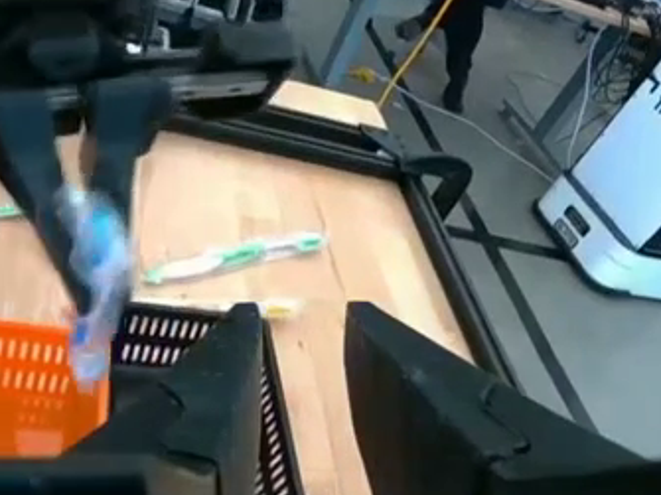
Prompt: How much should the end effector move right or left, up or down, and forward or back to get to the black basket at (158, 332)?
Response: left: 63 mm; down: 164 mm; forward: 275 mm

